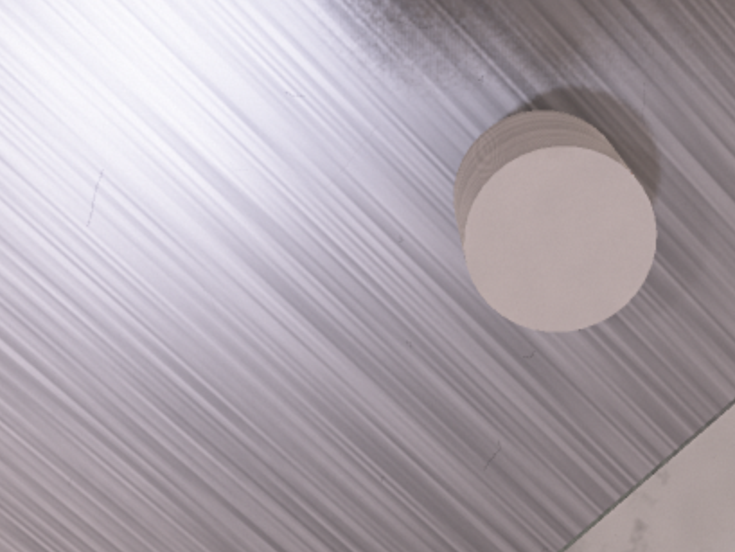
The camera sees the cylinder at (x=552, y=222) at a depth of 235 mm.
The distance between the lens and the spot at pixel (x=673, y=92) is 258 mm.
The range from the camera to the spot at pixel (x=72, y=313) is 271 mm.
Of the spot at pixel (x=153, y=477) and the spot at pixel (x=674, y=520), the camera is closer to the spot at pixel (x=153, y=477).
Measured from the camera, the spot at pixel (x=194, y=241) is 266 mm away.
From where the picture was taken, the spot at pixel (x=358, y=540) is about 286 mm away.
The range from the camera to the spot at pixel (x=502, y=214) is 235 mm.
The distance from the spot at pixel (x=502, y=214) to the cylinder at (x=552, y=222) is 9 mm.
